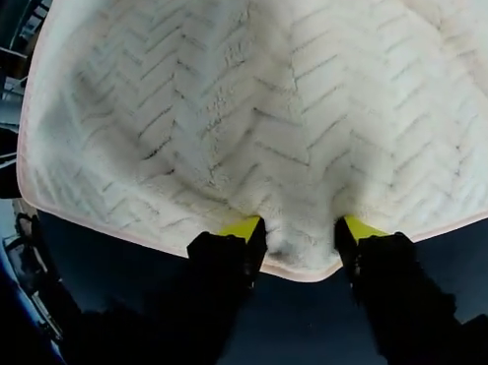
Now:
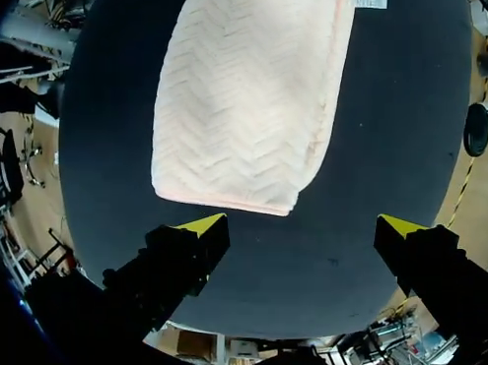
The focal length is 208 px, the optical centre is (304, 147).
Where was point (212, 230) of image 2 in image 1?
on the gripper
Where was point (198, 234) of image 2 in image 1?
on the gripper
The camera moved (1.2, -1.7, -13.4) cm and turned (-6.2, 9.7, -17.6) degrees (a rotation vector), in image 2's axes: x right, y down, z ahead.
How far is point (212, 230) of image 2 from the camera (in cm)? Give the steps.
Match in image 1: it moves with the camera, so can't triangulate
Depth ~ 8.4 cm
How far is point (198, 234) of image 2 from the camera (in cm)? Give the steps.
Match in image 1: it moves with the camera, so can't triangulate
Depth ~ 7.3 cm
